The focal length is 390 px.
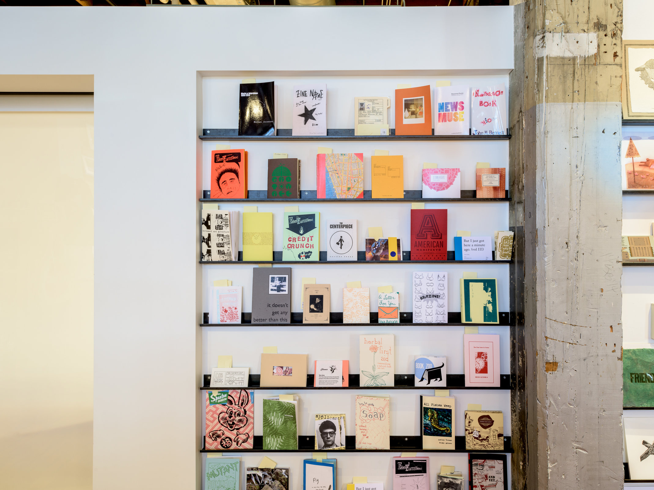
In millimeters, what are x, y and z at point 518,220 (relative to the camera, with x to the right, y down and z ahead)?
(1055, -136, 2098)

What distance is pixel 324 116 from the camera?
230cm

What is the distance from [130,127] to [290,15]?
111 cm

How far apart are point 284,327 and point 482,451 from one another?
134 cm

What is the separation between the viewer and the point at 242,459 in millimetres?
2329

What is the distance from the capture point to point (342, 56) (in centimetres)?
223

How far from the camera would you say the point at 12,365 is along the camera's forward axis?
258cm

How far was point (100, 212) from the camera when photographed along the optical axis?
2307mm

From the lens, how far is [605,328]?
183 centimetres

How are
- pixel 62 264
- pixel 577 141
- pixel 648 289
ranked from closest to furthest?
pixel 577 141 → pixel 648 289 → pixel 62 264

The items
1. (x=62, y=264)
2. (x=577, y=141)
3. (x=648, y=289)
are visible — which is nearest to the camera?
(x=577, y=141)

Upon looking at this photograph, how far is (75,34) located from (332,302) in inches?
82.9

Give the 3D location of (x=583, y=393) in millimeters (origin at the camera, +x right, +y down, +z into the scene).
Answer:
(1242, 717, 1835)

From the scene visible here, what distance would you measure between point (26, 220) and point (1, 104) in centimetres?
74

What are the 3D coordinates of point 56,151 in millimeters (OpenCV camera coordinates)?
(-1696, -591, 2570)

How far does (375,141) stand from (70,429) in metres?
2.59

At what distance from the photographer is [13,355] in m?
2.58

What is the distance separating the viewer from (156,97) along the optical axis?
2.28 meters

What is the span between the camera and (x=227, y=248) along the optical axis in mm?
2308

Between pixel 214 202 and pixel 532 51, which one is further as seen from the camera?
pixel 214 202

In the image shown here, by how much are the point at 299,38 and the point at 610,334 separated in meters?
2.25

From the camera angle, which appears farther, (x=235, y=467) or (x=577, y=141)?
(x=235, y=467)
